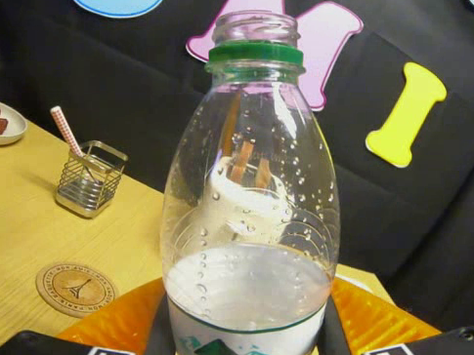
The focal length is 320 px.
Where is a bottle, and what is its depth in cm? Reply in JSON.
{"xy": [251, 198], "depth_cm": 8.9}
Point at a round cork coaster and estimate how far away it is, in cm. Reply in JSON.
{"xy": [77, 291], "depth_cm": 25.5}
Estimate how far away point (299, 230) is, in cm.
9.1
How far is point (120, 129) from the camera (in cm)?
70.9
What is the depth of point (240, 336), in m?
0.085
